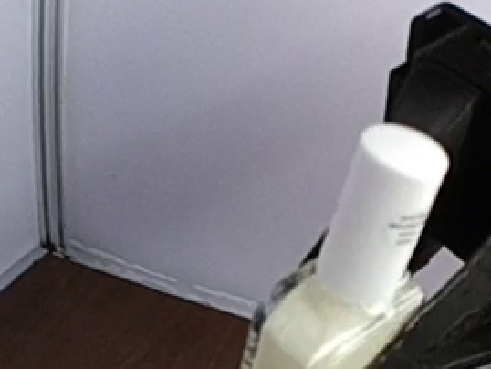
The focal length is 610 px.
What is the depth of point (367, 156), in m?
0.10
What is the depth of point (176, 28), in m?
0.70
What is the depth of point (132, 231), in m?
0.84
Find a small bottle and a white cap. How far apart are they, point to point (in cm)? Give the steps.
Small bottle: pixel (336, 311), depth ≈ 11.4 cm
White cap: pixel (400, 165), depth ≈ 9.8 cm
Difference in the image plane ≈ 2.8 cm
Depth difference = 11.4 - 9.8 = 1.6 cm
Distance = √(difference in the image plane² + depth difference²) = √(2.8² + 1.6²) = 3.2 cm
